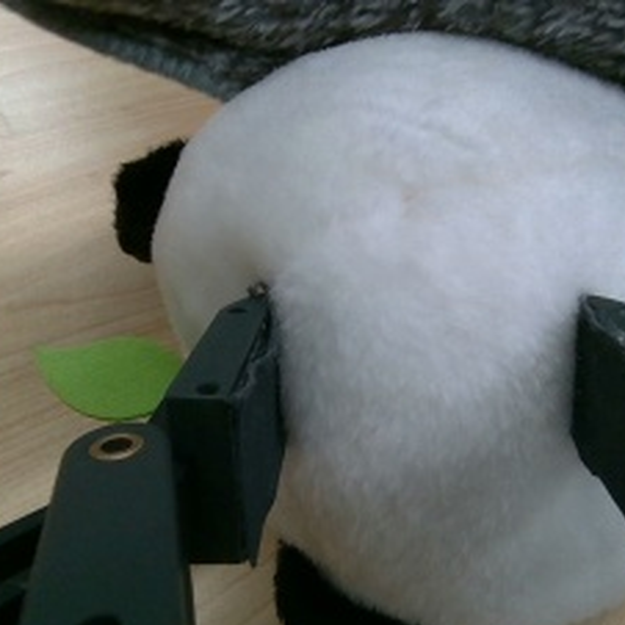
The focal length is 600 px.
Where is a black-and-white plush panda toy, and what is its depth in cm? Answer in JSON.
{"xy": [435, 183], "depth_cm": 8.8}
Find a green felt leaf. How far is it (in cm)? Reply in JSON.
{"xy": [109, 377], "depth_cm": 17.7}
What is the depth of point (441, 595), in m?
0.088
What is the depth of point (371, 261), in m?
0.083
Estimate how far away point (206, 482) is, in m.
0.069
